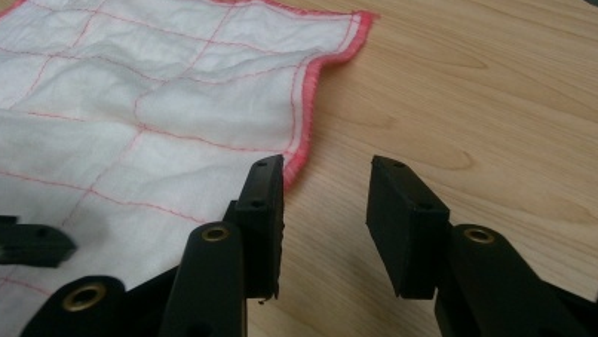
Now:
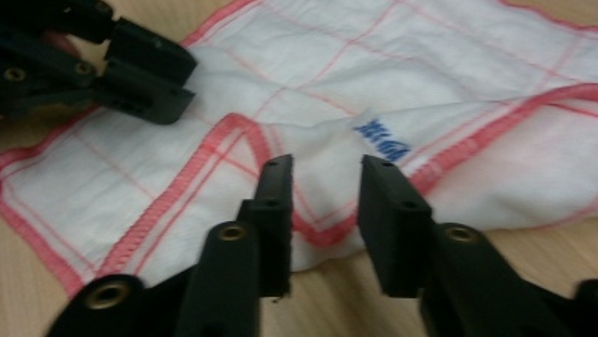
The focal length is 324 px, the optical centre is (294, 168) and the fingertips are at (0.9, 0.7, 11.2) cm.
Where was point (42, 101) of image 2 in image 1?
out of view
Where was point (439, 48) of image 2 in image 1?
[128, 43]
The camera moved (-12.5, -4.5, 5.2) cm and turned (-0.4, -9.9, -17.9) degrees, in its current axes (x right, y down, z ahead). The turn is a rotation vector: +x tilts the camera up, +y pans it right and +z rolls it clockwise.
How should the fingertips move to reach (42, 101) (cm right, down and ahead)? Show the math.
In image 1: out of view, so can't triangulate
Depth ≈ 12.5 cm
Right of the camera ≈ -9.9 cm
Down from the camera ≈ -2.6 cm
From the fingertips = (right, down, depth) - fingertips = (-9.9, -2.6, 12.5) - (0.9, 0.7, 11.2) = (-10.8, -3.3, 1.3) cm
Would the fingertips close on that exact spot? no
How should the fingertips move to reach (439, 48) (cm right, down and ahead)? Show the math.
In image 1: (128, 43)
Lens distortion: small
Corrected for the turn = (128, 43) rotated by (0.4, 9.9, 17.9) degrees = (235, 14)
Shift in x = 235 - 439 = -204 px
Pixels from centre = 235 - 294 = -59 px
Depth = (focal length * move right - pixels from centre * move ahead) / shift = (324 * (-12.5) - (-59) * 5.2) / (-204) = (-4050 - (-306.8)) / (-204) = -3743.2 / (-204) = 18.3 cm
Right of the camera ≈ 8.3 cm
Down from the camera ≈ -6.9 cm
From the fingertips = (right, down, depth) - fingertips = (8.3, -6.9, 18.3) - (0.9, 0.7, 11.2) = (7.4, -7.6, 7.1) cm
Would the fingertips close on that exact spot? no
